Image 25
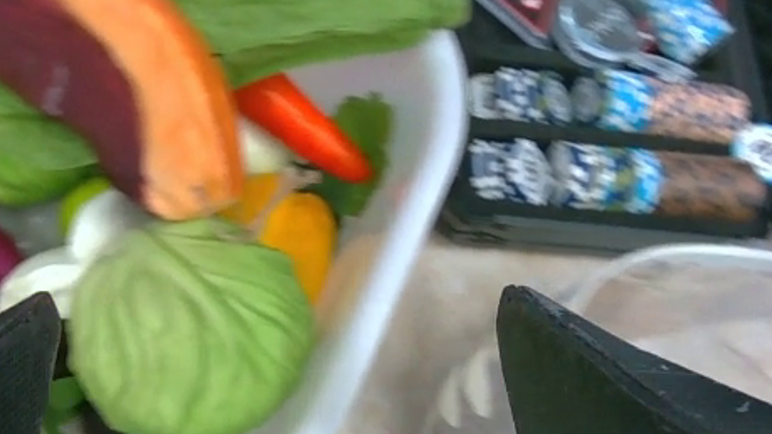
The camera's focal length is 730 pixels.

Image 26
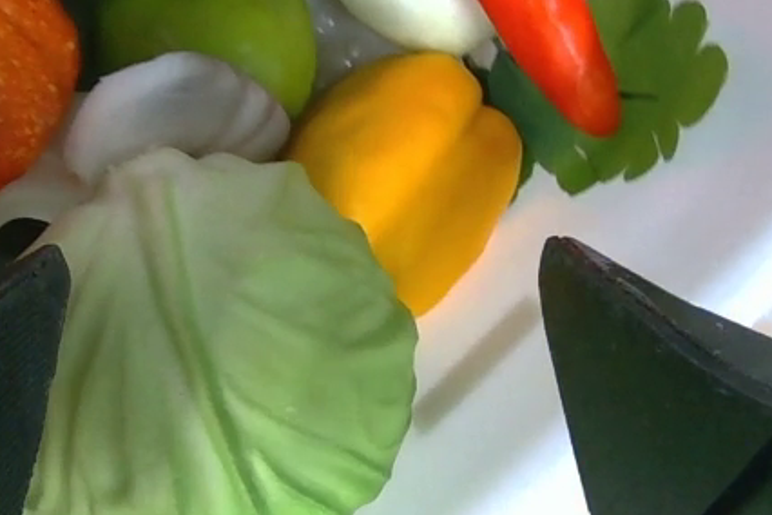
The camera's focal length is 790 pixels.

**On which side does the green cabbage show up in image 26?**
left

